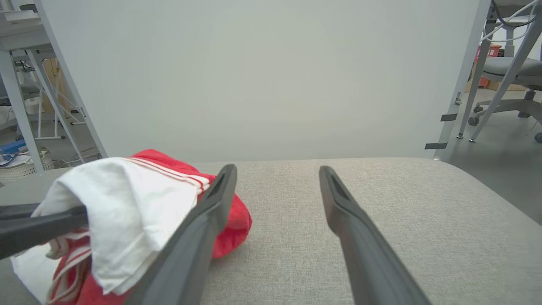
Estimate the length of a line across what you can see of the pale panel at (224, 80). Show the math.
Actual size ≈ 115.4 cm
Edge pixels: (73, 80), (457, 80)
Size in the image = 457 − 73 = 384 px
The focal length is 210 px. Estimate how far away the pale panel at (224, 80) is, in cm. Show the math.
Distance from the camera = focal length × actual size ÷ size in the image = 210 × 115.4 ÷ 384 = 63.1 cm
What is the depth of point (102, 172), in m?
0.160
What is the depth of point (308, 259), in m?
0.233
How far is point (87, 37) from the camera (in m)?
0.582
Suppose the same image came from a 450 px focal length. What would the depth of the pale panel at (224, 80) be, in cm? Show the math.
Distance from the camera = focal length × actual size ÷ size in the image = 450 × 115.4 ÷ 384 = 135.2 cm
